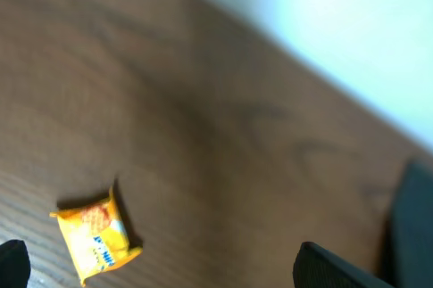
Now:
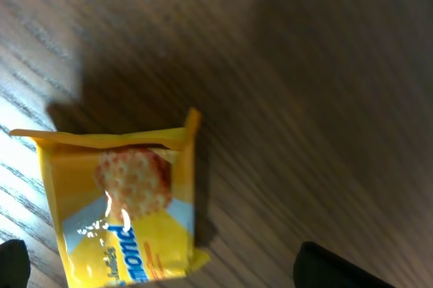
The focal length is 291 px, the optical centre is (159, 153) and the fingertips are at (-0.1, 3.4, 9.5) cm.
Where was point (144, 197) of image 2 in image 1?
[100, 222]
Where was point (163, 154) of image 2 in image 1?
[103, 205]
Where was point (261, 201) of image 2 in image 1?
[157, 220]
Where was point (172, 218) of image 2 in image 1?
[113, 228]
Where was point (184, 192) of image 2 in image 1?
[115, 216]
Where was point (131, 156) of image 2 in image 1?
[92, 208]
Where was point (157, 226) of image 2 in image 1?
[109, 233]
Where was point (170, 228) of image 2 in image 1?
[114, 233]
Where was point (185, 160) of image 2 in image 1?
[111, 204]
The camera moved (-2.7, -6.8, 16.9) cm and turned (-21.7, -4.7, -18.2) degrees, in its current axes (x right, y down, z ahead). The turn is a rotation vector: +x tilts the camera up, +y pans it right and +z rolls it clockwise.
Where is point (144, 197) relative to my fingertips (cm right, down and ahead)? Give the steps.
Same point in image 1: (100, 222)
Lens distortion: small
Without the rotation = (100, 222) rotated by (21.7, 4.7, 18.2) degrees = (124, 94)
Parallax in y = 94 − 197 = -103 px
Pixels from centre = 94 − 153 = -59 px
Depth = (focal length × move down − pixels from centre × move ahead) ÷ parallax = (291 × (-6.8) − (-59) × 16.9) ÷ (-103) = (-1978.8 − (-997.1)) ÷ (-103) = -981.7 ÷ (-103) = 9.5 cm
Right of the camera = (x − centre x) × depth ÷ focal length = (144 − 159) × 9.5 ÷ 291 = -0.5 cm
Down from the camera = (y − centre y) × depth ÷ focal length = (197 − 153) × 9.5 ÷ 291 = 1.4 cm
From the fingertips = (right, down, depth) − fingertips = (-0.5, 1.4, 9.5) − (-0.1, 3.4, 9.5) = (-0.4, -2.0, 0.0) cm
Would the fingertips close on that exact spot? maybe
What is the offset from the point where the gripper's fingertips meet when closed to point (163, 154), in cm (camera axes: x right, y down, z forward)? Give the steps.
Same point in image 1: (103, 205)
Lens distortion: small
Without the rotation = (103, 205) rotated by (21.7, 4.7, 18.2) degrees = (131, 79)
Parallax in y = 79 − 154 = -75 px
Pixels from centre = 79 − 153 = -74 px
Depth = (focal length × move down − pixels from centre × move ahead) ÷ parallax = (291 × (-6.8) − (-74) × 16.9) ÷ (-75) = (-1978.8 − (-1250.6)) ÷ (-75) = -728.2 ÷ (-75) = 9.7 cm
Right of the camera = (x − centre x) × depth ÷ focal length = (163 − 159) × 9.7 ÷ 291 = 0.1 cm
Down from the camera = (y − centre y) × depth ÷ focal length = (154 − 153) × 9.7 ÷ 291 = 0.0 cm
From the fingertips = (right, down, depth) − fingertips = (0.1, 0.0, 9.7) − (-0.1, 3.4, 9.5) = (0.2, -3.4, 0.2) cm
Would the fingertips close on that exact spot? no
